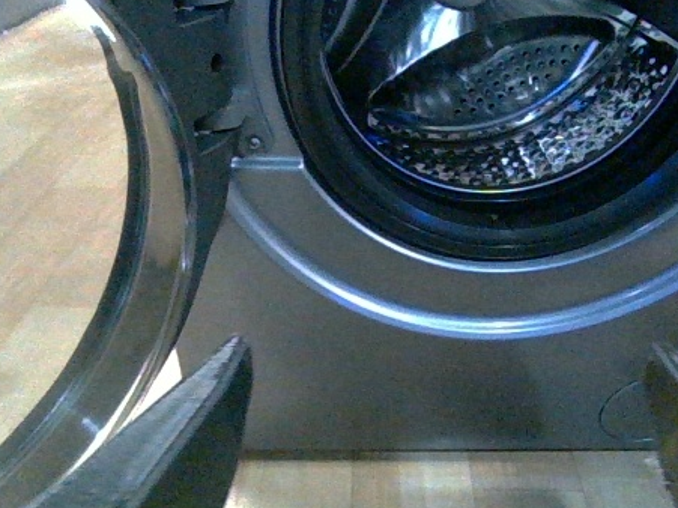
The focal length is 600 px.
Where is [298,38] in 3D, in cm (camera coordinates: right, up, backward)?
(-2.7, 14.9, -41.5)

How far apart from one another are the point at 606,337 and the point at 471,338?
130mm

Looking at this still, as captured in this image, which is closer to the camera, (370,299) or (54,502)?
(54,502)

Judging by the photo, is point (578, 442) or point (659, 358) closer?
point (659, 358)

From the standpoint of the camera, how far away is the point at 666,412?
0.292 feet

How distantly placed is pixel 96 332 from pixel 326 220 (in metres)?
0.20

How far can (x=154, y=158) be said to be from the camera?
0.30m

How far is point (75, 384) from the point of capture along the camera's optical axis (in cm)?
34.8

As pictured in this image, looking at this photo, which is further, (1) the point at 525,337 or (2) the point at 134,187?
(1) the point at 525,337

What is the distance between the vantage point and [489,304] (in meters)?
0.54

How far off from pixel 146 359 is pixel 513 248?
319mm

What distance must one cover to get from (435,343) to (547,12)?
1.704ft

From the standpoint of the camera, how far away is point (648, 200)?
0.48 metres

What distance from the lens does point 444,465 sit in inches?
26.78

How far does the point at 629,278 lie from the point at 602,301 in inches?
1.25

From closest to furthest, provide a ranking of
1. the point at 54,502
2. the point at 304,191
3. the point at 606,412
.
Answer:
the point at 54,502, the point at 304,191, the point at 606,412

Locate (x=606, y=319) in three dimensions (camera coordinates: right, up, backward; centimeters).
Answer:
(24.6, -6.0, -53.4)

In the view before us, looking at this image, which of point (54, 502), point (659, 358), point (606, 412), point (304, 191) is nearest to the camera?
point (54, 502)

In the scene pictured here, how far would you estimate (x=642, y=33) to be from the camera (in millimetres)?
770

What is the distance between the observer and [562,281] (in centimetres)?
52.3

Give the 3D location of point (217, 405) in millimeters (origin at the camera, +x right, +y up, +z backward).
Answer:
(-17, -21, -85)

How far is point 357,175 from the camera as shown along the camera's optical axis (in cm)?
48.9

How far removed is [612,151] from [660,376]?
0.50m
